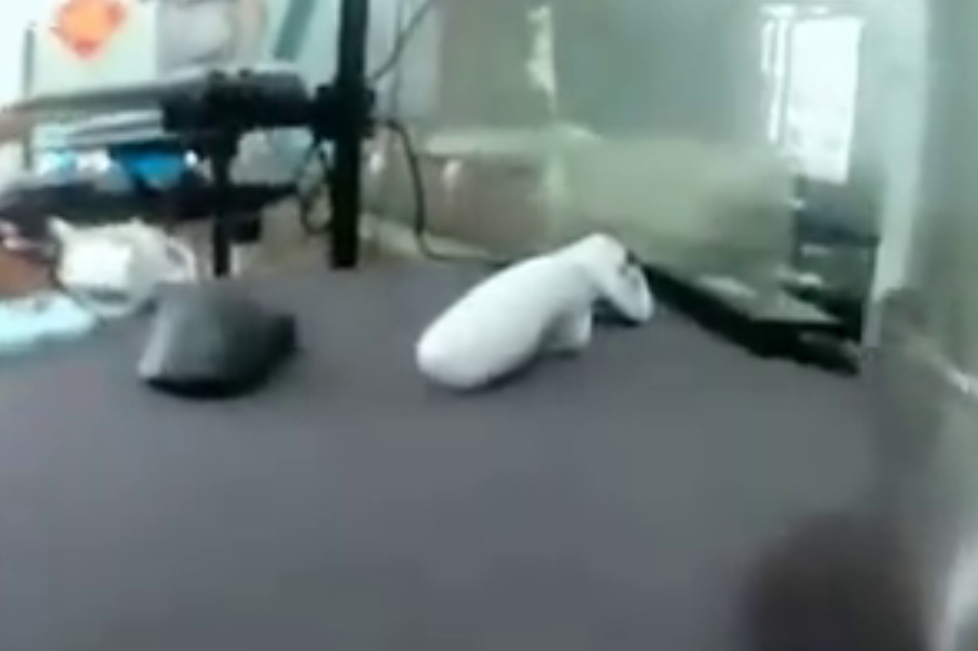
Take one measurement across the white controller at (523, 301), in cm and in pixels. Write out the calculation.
Real size ≈ 4.6 cm
Opposite edges: (511, 269), (544, 353)
Size in the image = sqrt((544 - 511)^2 + (353 - 269)^2) = 90 px
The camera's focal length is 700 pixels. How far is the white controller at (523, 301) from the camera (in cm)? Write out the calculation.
Distance from the camera = focal length * real size / size in the image = 700 * 4.6 / 90 = 35.8 cm
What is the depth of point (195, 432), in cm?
26.1
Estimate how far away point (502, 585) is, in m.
0.183
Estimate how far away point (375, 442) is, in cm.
26.3
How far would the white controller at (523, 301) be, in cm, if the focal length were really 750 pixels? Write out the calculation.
Distance from the camera = focal length * real size / size in the image = 750 * 4.6 / 90 = 38.3 cm
